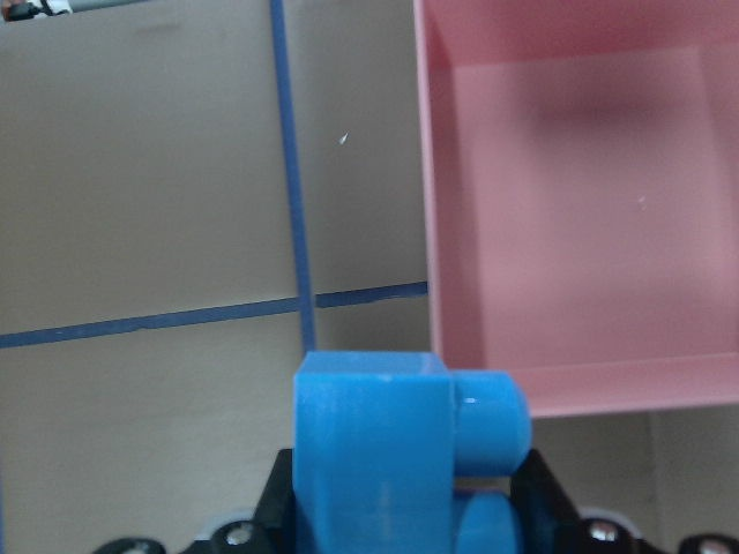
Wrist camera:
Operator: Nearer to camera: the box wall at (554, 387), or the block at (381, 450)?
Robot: The block.
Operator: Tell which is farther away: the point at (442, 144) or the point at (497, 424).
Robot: The point at (442, 144).
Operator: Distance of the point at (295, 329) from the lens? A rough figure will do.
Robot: 392 mm.
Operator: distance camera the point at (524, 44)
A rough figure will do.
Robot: 370 mm.
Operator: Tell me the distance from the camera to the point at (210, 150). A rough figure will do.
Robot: 401 mm.
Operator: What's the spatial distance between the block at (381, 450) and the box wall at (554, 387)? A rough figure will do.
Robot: 248 mm.
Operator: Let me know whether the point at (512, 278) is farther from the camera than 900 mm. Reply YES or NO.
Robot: NO.
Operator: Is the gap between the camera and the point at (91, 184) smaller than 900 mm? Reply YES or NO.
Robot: YES.
